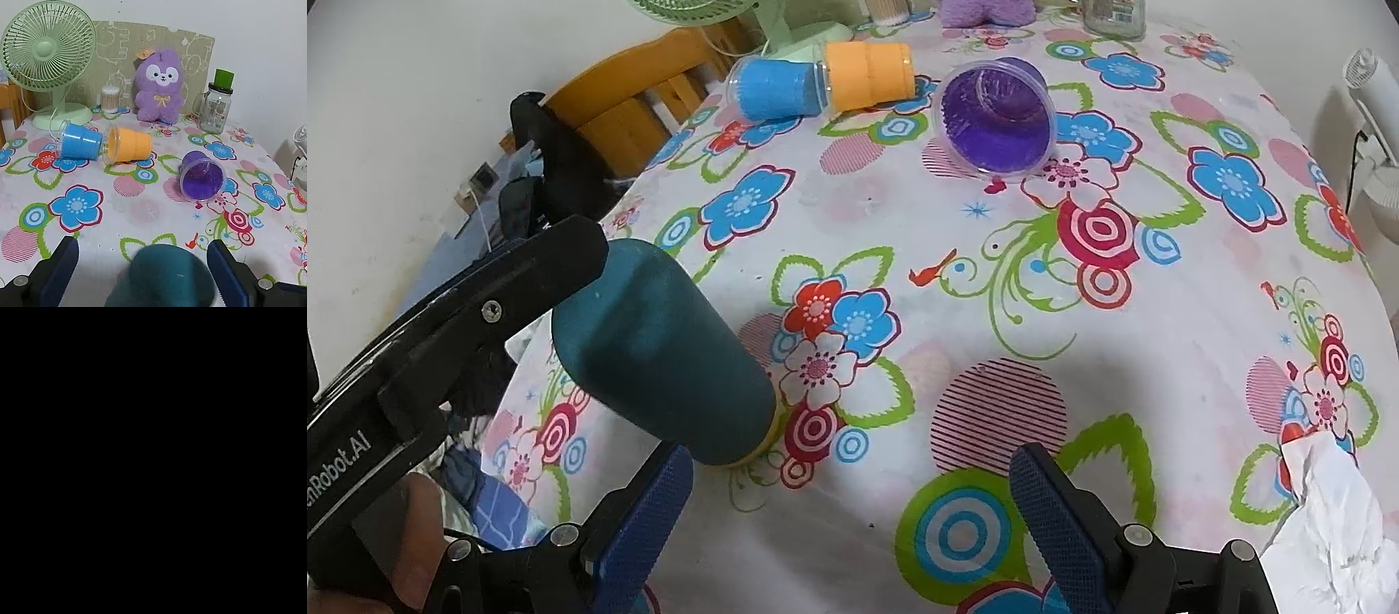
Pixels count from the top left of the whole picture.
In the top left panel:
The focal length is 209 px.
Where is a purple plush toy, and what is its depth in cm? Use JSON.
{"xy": [161, 83], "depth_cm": 52.2}
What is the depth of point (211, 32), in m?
0.50
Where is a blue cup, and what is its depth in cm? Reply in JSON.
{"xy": [79, 142], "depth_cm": 36.8}
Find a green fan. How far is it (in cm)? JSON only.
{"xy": [48, 50], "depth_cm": 32.6}
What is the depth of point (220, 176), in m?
0.33
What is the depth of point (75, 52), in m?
0.36
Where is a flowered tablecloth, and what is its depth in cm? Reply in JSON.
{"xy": [85, 246], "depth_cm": 25.6}
